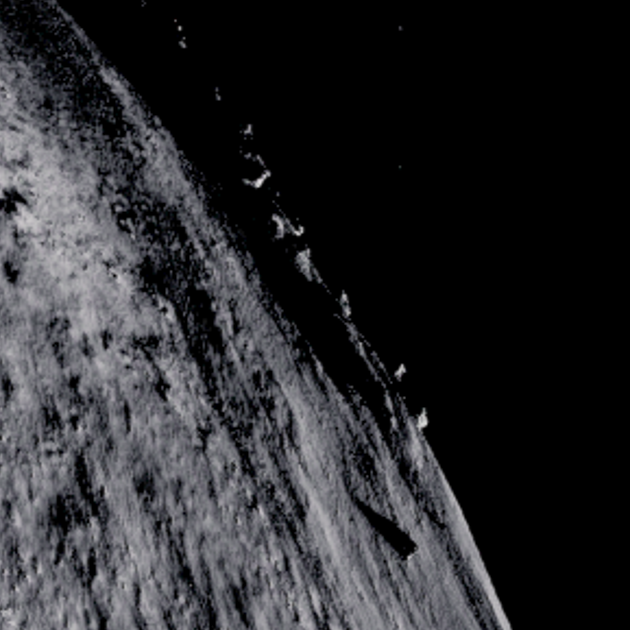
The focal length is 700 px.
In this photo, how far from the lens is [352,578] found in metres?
28.6

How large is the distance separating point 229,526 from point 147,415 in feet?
11.4

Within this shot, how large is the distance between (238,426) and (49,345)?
13.0m

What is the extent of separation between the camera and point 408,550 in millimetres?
42318

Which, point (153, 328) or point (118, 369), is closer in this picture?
point (118, 369)

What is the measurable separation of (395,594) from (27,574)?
30031mm

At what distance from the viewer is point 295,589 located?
63.8 ft

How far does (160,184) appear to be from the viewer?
131 feet

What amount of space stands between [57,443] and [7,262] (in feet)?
16.5

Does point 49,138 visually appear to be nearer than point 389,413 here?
Yes

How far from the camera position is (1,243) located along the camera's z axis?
1471cm

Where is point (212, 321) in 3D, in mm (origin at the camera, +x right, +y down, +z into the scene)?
(-4899, 203, 32344)

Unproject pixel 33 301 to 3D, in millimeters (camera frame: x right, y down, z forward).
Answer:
(-5997, -316, 14445)

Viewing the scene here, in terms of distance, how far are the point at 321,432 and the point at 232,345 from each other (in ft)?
33.8

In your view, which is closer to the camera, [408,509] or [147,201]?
[147,201]

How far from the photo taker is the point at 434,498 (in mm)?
69487

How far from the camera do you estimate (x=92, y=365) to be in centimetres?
1552

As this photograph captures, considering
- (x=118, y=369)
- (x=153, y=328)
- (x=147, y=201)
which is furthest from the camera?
(x=147, y=201)

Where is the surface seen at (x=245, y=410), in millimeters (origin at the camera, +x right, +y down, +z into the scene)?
(-2962, 3813, 28586)

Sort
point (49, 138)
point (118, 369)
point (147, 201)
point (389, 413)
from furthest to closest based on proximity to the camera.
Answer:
1. point (389, 413)
2. point (147, 201)
3. point (49, 138)
4. point (118, 369)

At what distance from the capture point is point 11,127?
21566 mm

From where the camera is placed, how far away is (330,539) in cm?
2900

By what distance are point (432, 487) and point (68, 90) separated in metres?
53.0
